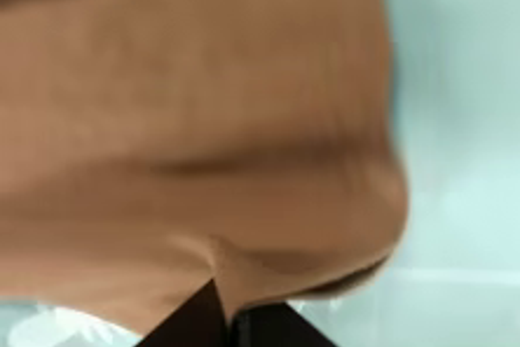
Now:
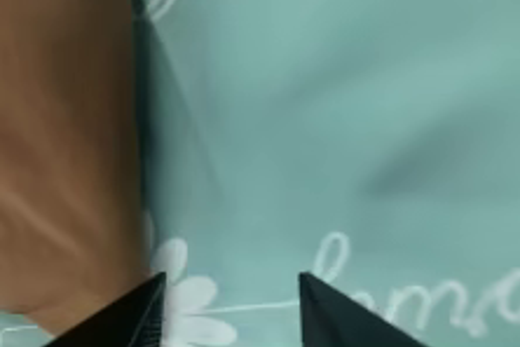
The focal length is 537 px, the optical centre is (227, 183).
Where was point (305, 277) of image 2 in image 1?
on the gripper
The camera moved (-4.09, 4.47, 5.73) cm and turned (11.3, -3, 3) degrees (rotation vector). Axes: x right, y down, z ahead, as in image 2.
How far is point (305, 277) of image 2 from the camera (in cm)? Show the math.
Match in image 1: it moves with the camera, so can't triangulate
Depth ≈ 18.9 cm
